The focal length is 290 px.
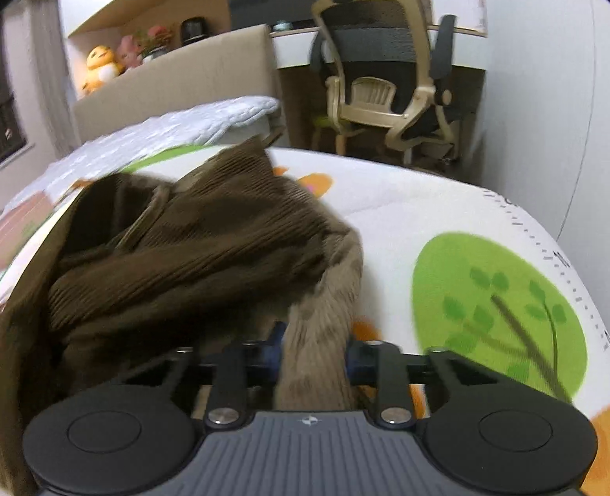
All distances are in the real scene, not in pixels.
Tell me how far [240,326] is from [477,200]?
0.252 m

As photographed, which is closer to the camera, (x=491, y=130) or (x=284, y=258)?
(x=284, y=258)

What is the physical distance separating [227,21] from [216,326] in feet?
6.426

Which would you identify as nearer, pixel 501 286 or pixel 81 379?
pixel 81 379

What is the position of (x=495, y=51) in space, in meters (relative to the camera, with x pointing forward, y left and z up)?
(0.778, -0.744, 0.792)

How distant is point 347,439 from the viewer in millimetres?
48

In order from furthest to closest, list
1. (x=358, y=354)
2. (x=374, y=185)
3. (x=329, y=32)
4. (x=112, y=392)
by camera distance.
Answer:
(x=329, y=32) → (x=374, y=185) → (x=358, y=354) → (x=112, y=392)

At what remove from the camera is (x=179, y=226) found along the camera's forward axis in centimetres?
18.3

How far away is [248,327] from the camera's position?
15.3 cm

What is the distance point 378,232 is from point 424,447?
0.655 ft

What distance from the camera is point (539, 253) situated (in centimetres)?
19.4

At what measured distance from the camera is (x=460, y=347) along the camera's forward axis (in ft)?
0.467

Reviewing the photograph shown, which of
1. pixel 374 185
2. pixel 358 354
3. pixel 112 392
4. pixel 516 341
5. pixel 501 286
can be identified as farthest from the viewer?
pixel 374 185

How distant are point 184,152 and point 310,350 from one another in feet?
1.541

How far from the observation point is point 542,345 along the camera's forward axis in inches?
5.05

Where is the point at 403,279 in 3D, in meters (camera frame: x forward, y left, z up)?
(0.190, -0.067, -0.021)

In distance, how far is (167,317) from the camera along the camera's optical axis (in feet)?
0.439

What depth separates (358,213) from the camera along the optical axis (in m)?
0.258

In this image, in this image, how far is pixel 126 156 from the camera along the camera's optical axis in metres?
0.720

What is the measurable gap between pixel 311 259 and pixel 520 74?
101.8 centimetres

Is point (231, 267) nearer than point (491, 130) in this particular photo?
Yes

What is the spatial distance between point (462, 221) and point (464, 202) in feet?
0.117

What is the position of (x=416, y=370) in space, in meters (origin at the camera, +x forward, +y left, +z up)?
(0.081, -0.035, -0.038)
